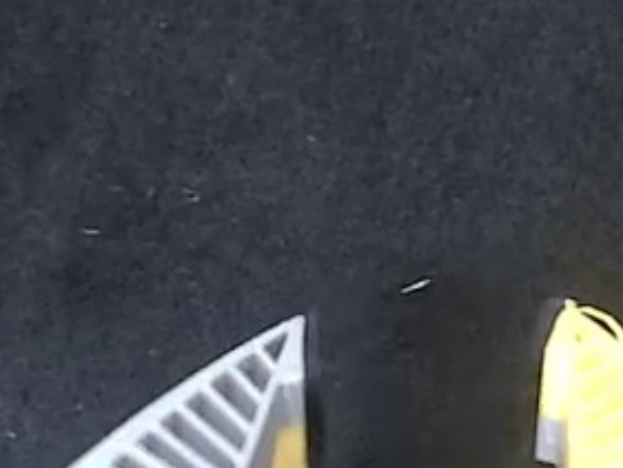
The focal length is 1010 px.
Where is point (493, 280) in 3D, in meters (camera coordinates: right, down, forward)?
(0.026, 0.007, 0.140)

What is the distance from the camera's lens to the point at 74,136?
0.470 ft

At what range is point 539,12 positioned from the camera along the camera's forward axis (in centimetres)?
14.3

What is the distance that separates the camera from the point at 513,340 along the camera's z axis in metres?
0.140

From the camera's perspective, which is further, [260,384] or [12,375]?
[12,375]

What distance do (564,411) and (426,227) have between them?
0.037 metres

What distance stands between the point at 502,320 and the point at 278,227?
34mm

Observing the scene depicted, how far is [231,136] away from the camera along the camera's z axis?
143mm

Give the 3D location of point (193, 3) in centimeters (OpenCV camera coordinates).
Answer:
(-1.7, -3.3, 14.4)

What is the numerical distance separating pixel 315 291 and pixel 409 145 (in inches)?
0.96

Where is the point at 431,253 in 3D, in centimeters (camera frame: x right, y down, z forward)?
(1.7, 0.3, 14.1)

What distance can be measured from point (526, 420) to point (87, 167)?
71 millimetres

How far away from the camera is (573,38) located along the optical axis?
143 millimetres

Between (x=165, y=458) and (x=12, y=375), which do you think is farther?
(x=12, y=375)

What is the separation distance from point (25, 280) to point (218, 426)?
1.80 inches

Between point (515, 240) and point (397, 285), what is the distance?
1.8cm

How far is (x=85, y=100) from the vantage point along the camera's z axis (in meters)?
0.143

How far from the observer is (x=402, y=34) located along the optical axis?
0.143 meters

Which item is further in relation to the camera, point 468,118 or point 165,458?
point 468,118

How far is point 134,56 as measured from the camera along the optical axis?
0.144 m

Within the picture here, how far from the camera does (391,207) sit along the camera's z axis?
0.141 metres
